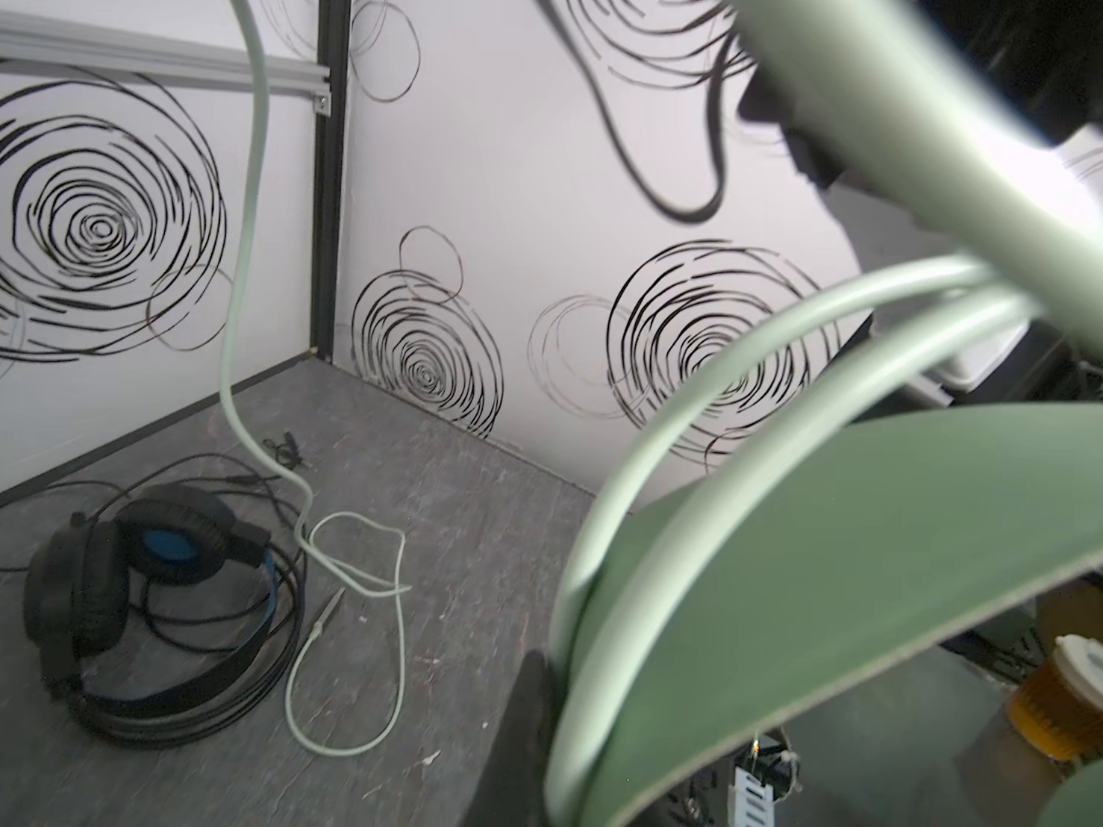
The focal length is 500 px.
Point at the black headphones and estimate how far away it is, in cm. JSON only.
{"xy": [172, 536], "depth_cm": 47.3}
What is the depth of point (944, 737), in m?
0.607
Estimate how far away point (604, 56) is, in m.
0.618
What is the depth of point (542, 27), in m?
0.630
